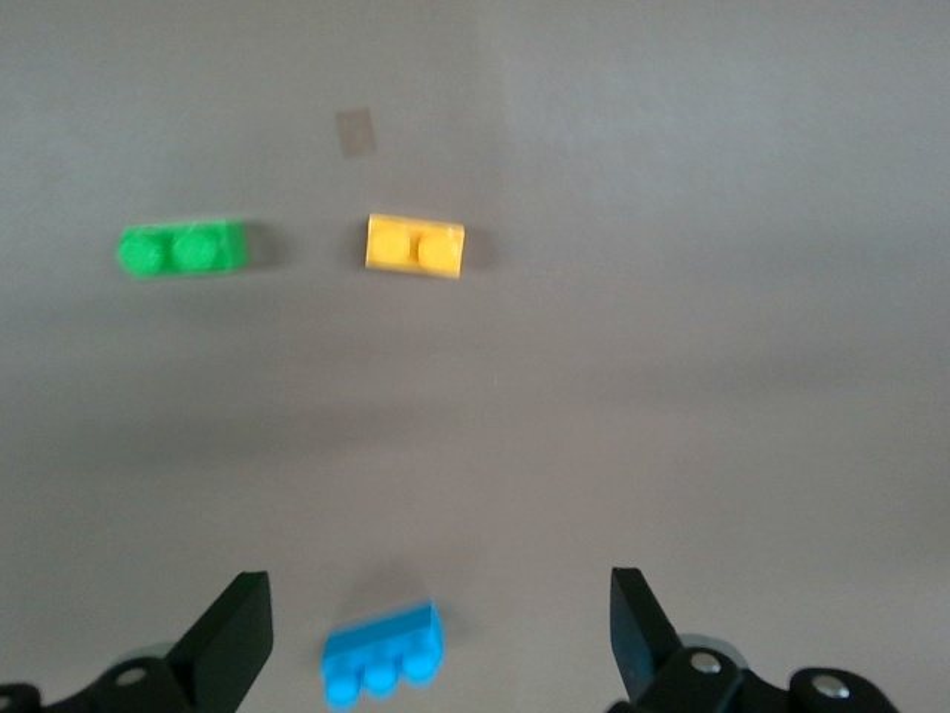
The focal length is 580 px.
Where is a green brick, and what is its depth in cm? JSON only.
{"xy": [181, 250], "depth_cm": 35.1}
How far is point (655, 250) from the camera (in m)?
0.43
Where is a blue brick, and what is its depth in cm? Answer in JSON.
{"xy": [385, 660], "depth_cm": 45.0}
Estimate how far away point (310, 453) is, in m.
0.45
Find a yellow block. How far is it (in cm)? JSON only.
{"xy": [414, 247], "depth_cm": 38.0}
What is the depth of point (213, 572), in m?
0.47
